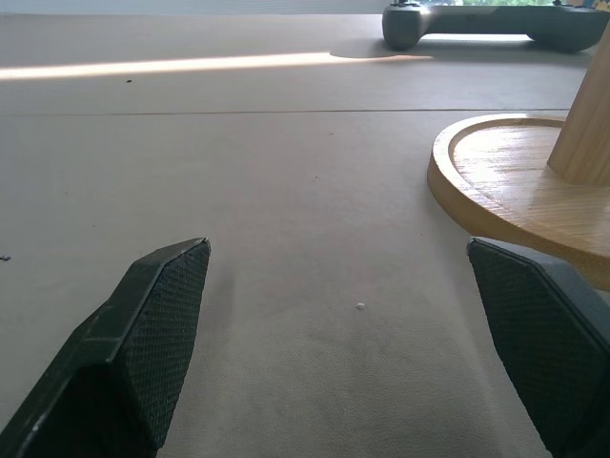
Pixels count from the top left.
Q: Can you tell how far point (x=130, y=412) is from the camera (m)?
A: 0.060m
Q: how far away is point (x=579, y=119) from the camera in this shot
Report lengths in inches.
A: 5.9in
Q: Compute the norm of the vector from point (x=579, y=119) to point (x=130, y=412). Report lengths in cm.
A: 18.1cm
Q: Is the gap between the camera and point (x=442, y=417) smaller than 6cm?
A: no
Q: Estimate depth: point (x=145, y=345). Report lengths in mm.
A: 64mm
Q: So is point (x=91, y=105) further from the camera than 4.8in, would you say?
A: yes
